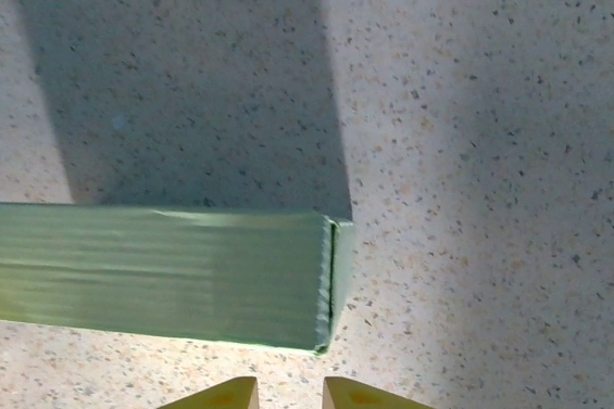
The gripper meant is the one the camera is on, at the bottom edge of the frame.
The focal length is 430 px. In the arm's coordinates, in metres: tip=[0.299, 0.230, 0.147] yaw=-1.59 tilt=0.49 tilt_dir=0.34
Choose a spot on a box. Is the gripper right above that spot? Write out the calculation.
Box: pixel (129, 276)
Spot straight below the gripper: (307, 363)
Error right in the image ≈ -0.056 m
Error up in the image ≈ 0.024 m
Image right, in the arm's axes = (cos(yaw), sin(yaw)) = (cos(-1.59), sin(-1.59)) = (-0.019, -1.000)
Image up, in the arm's axes = (-sin(yaw), cos(yaw)) = (1.000, -0.019)
Move = error right × image right + error up × image up = -0.056 × (-0.019, -1.000) + 0.024 × (1.000, -0.019) = (0.025, 0.056) m
New position = tip + move = (0.299, 0.230) + (0.025, 0.056) = (0.324, 0.286) m
Length of the move = √(0.025² + 0.056²) = 0.061 m
Lined up (within 0.02 m)? 0.061 ≥ 0.02, so no
